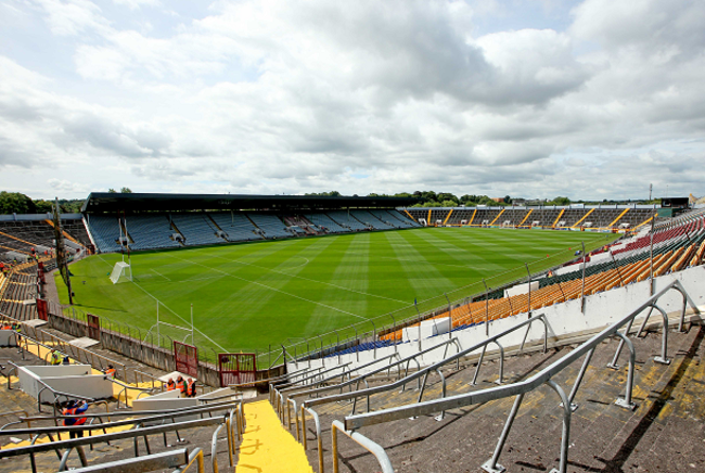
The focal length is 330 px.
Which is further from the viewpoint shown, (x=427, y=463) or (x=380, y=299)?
(x=380, y=299)

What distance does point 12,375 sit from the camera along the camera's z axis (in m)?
10.9

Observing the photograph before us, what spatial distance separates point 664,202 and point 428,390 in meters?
102

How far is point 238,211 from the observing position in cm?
7506

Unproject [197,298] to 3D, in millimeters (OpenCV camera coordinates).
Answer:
(-11867, 4788, 25344)

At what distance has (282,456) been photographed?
5.01 meters

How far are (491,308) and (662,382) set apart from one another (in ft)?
37.3

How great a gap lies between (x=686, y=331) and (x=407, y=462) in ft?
15.6

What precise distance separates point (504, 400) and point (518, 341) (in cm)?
471

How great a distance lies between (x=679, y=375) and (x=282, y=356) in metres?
14.9

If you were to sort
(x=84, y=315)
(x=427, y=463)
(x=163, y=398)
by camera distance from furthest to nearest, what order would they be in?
(x=84, y=315), (x=163, y=398), (x=427, y=463)

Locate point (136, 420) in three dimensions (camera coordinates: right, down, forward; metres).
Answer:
(-2.60, 2.21, 3.96)

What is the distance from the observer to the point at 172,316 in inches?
861

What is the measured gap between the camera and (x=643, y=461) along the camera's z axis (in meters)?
2.74

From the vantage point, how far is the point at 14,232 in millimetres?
47094

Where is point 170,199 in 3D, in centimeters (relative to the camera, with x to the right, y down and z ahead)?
(-3173, -654, 5766)

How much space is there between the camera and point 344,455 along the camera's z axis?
12.9 ft

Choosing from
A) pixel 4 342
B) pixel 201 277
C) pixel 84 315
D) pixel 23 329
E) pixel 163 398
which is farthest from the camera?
pixel 201 277

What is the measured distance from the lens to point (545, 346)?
5.73 metres

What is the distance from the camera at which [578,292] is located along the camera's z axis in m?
10.6

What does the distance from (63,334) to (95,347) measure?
3.18 metres

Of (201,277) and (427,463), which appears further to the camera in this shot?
(201,277)

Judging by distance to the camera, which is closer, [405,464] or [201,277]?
[405,464]
